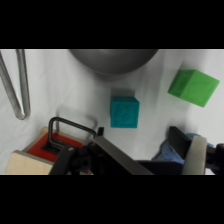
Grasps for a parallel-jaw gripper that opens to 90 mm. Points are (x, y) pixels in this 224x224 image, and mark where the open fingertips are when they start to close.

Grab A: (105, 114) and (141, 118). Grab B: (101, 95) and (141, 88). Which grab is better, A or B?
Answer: A

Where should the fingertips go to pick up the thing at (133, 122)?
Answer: [[106, 110], [140, 111]]

